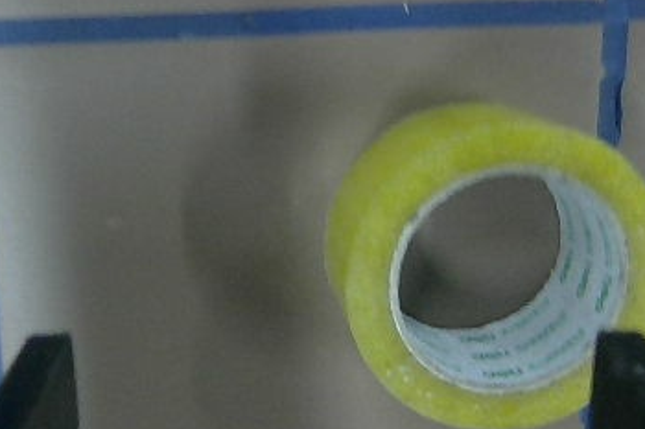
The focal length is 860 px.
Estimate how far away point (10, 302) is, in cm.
32.7
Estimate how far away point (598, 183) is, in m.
0.287
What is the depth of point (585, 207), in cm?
31.0
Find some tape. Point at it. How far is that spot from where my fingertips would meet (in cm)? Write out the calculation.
Where the fingertips would meet: pixel (331, 357), depth ≈ 15.9 cm
Tape: pixel (515, 372), depth ≈ 31.1 cm
Ahead = object depth - fingertip depth = 31.1 - 15.9 = 15.2 cm
Right of the fingertips ≈ 7.7 cm
Down from the fingertips ≈ 4.3 cm
Total distance = √(ahead² + right² + down²) = √(15.2² + 7.7² + 4.3²) = 17.6 cm
